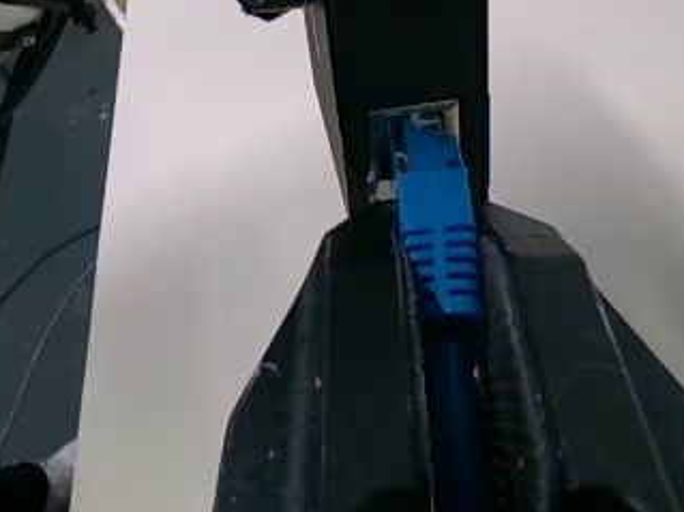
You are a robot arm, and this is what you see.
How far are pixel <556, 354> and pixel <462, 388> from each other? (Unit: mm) 12 millimeters.
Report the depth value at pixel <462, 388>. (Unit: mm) 76 millimeters.
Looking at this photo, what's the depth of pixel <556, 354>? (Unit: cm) 6.7 centimeters.
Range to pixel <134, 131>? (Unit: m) 0.499 meters.
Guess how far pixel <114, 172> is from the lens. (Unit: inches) 18.9 inches.
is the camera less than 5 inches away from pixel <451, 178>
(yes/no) Yes.
